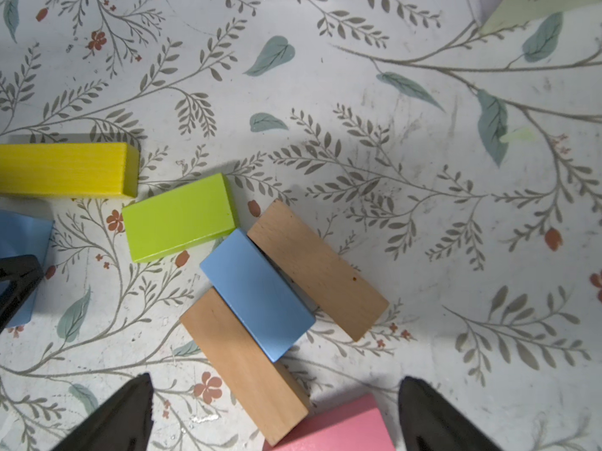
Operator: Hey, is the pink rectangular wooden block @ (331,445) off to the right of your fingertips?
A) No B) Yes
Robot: B
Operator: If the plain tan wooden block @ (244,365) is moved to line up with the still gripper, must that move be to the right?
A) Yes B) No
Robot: A
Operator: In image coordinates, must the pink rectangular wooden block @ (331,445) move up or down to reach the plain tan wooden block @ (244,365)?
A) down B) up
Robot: B
